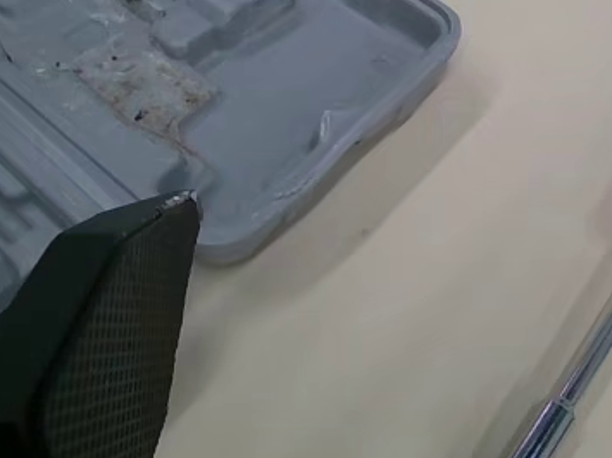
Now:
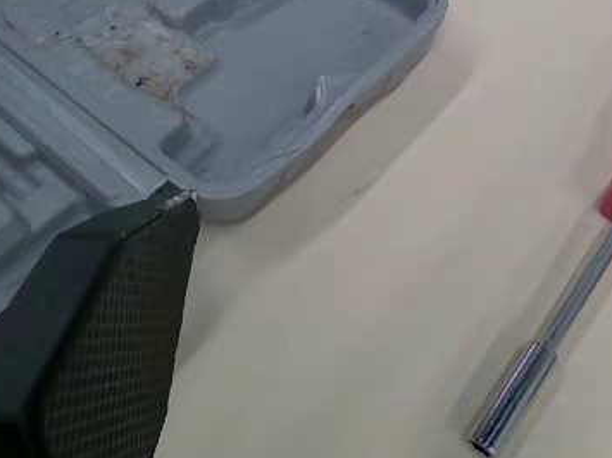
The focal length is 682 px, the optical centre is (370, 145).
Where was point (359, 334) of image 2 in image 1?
[362, 389]
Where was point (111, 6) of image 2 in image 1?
[113, 35]
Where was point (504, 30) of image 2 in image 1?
[521, 58]
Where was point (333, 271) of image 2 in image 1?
[336, 319]
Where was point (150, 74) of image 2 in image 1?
[150, 108]
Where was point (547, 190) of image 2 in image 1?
[565, 231]
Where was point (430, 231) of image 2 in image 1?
[439, 276]
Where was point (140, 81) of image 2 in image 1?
[139, 115]
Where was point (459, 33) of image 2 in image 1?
[474, 62]
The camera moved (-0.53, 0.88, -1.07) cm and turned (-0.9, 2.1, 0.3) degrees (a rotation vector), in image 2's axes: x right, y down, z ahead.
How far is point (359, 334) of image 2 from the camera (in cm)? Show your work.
Same point in image 1: (362, 389)
Lens distortion: small
Without the rotation = (362, 389) rotated by (0.9, -2.1, -0.3) degrees = (338, 377)
Parallax in y = 377 - 334 = 43 px
Pixels from centre = 377 - 145 = 232 px
Depth = (focal length × move down - pixels from centre × move ahead) / parallax = (682 × 0.88 - 232 × (-1.07)) / 43 = (600.16 - (-248.24)) / 43 = 848.4 / 43 = 19.7 cm
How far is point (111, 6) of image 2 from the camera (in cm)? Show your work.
Same point in image 1: (113, 35)
Lens distortion: small
Without the rotation = (113, 35) rotated by (0.9, -2.1, -0.3) degrees = (83, 24)
Parallax in x = 83 - 111 = -28 px
Pixels from centre = 83 - 370 = -287 px
Depth = (focal length × move right - pixels from centre × move ahead) / parallax = (682 × (-0.53) - (-287) × (-1.07)) / (-28) = (-361.46 - 307.09) / (-28) = -668.55 / (-28) = 23.9 cm
